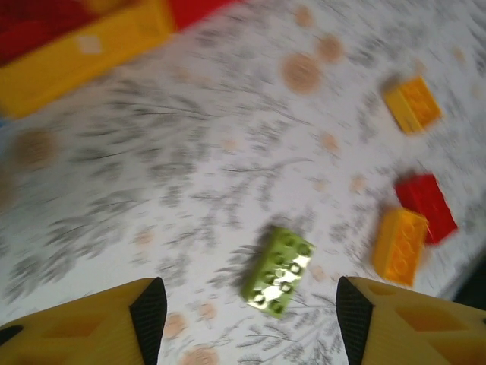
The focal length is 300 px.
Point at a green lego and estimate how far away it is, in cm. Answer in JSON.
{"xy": [279, 269], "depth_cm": 22.7}
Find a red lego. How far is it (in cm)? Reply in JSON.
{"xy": [425, 207], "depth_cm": 27.0}
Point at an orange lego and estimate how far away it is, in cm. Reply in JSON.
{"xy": [400, 245], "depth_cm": 25.8}
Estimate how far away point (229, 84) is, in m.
0.25
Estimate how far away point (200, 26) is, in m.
0.24
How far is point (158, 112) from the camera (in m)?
0.23
